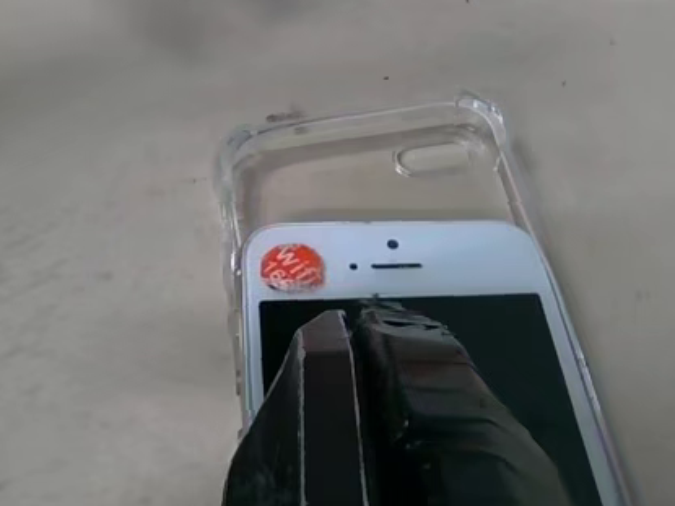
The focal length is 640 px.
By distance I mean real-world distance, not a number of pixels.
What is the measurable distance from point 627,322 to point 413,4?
89mm

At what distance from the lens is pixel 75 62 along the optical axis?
146 mm

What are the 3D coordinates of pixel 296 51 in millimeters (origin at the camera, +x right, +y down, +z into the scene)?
(-10, -47, 151)

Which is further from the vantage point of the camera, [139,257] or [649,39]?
[649,39]

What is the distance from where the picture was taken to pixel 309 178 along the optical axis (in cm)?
13.6

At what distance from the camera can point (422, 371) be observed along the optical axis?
71 mm

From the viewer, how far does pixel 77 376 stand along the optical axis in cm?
11.4

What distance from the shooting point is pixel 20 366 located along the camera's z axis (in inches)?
4.52

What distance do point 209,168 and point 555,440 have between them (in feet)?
0.281

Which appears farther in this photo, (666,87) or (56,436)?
(666,87)

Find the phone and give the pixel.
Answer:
(493,353)

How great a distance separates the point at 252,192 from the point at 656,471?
0.294 feet

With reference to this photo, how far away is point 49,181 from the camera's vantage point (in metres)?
0.133

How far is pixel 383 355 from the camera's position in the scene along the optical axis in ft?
0.251

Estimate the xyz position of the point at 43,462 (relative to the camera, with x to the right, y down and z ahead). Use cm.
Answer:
(-5.1, 3.7, 10.7)

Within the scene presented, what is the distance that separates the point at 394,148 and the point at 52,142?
0.074 m

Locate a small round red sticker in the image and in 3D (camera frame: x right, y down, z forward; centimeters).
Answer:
(290, 266), at (-0.9, 0.2, 11.8)

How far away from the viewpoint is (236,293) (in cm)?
12.3
